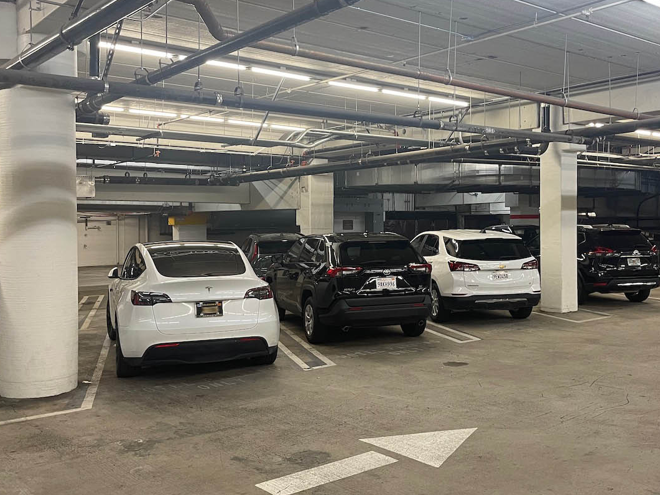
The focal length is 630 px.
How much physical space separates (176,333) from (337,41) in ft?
16.1

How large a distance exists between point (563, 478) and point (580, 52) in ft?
23.9

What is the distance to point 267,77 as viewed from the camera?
36.5ft

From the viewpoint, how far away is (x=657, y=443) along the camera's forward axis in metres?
4.78

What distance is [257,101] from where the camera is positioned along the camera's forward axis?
25.9 feet

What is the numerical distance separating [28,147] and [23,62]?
0.98m

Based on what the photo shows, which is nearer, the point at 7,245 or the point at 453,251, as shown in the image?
the point at 7,245

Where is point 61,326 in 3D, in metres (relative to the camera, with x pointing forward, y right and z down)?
(6.81, -2.77, 0.82)

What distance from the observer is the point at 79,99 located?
1025cm

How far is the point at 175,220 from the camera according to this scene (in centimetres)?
2713

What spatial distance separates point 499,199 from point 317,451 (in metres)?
23.5

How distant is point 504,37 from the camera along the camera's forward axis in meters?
8.69

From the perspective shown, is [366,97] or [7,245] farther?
[366,97]

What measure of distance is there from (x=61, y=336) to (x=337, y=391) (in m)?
2.93

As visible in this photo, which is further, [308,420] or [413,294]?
[413,294]

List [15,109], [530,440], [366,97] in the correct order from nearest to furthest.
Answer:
[530,440] → [15,109] → [366,97]

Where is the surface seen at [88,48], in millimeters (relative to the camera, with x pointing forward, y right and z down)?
(9184, -3423, -2836)

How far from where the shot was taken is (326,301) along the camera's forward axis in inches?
352

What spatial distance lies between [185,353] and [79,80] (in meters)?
2.92

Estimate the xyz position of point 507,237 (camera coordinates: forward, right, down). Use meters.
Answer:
(10.96, 3.13, -0.18)

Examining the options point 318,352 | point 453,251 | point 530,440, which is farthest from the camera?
point 453,251

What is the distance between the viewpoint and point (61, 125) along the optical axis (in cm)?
692

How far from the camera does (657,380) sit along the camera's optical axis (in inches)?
267
